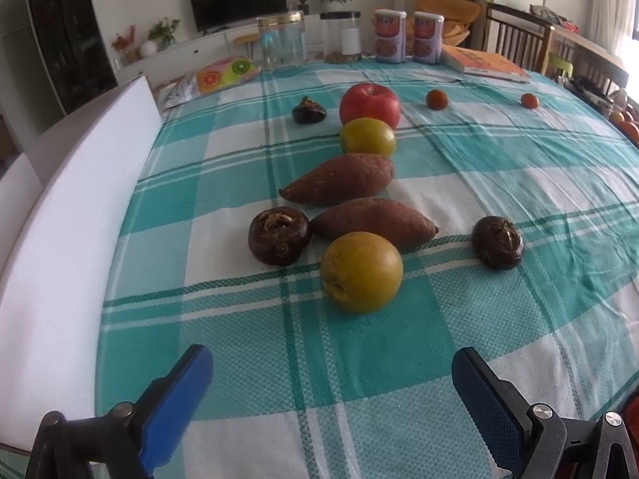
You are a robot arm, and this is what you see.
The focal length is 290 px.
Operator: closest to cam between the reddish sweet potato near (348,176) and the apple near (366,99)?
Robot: reddish sweet potato
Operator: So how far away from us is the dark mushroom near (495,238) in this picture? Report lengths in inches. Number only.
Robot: 7.4
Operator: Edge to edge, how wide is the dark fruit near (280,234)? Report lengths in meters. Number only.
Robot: 0.043
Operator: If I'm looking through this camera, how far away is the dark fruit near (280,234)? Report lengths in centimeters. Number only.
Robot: 19.5
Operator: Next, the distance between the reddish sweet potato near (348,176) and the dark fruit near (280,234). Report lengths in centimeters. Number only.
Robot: 7.2
